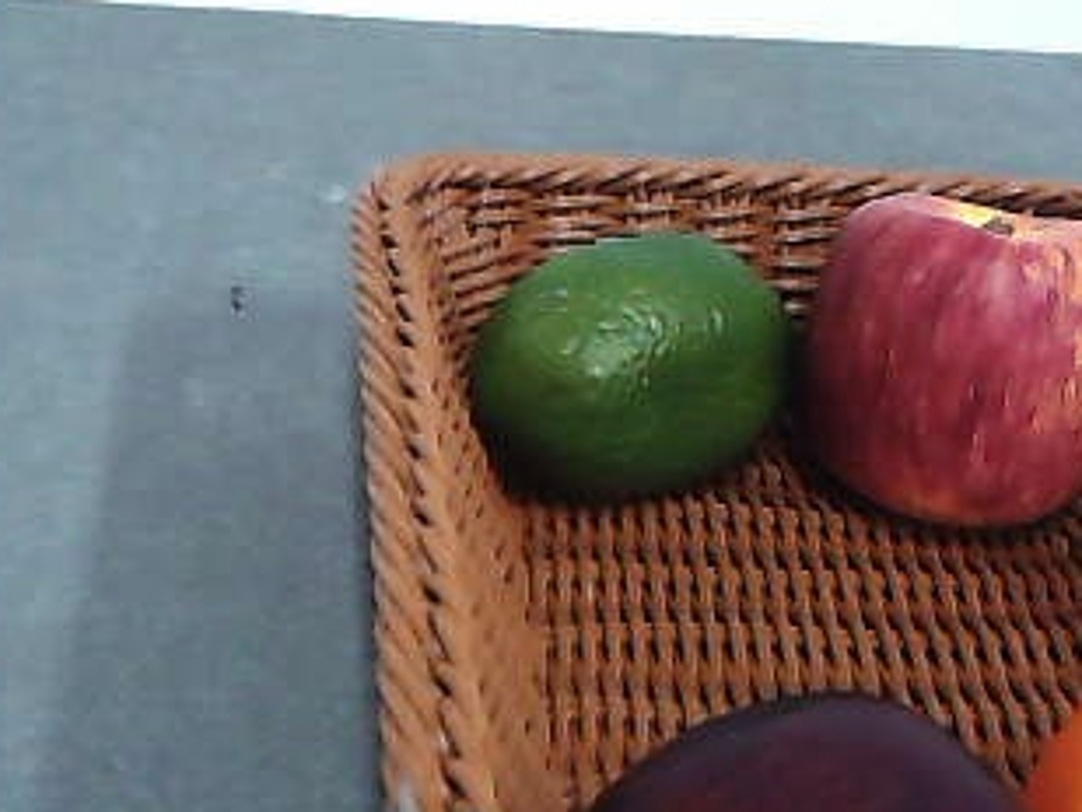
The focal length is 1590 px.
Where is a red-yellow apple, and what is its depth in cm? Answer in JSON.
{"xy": [978, 334], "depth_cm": 32.8}
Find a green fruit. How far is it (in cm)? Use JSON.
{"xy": [628, 365], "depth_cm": 33.4}
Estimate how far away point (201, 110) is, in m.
0.60
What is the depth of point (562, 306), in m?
0.34
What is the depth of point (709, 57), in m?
0.70
